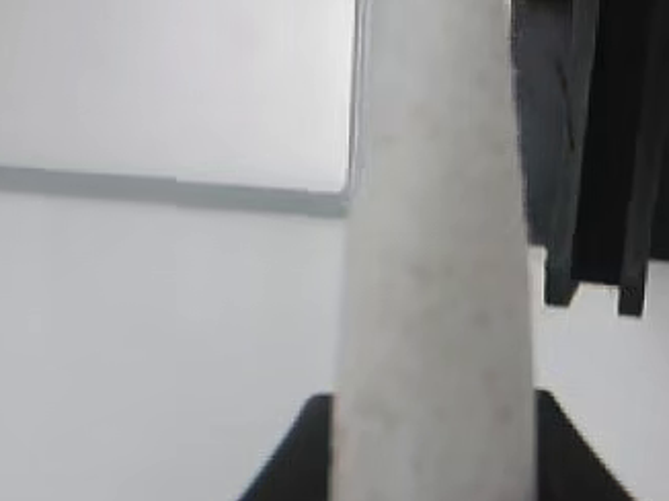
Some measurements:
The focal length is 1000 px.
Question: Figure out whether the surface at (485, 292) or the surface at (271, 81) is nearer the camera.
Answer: the surface at (485, 292)

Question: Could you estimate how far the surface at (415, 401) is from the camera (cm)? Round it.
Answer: 9 centimeters

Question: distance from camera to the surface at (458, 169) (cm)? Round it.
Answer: 10 centimeters

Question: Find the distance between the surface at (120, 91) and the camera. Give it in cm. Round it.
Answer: 34 centimeters

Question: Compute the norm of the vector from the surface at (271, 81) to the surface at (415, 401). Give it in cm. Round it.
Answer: 24 centimeters

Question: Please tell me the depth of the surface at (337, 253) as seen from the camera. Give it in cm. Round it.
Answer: 33 centimeters

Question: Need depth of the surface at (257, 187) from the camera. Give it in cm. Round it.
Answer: 33 centimeters

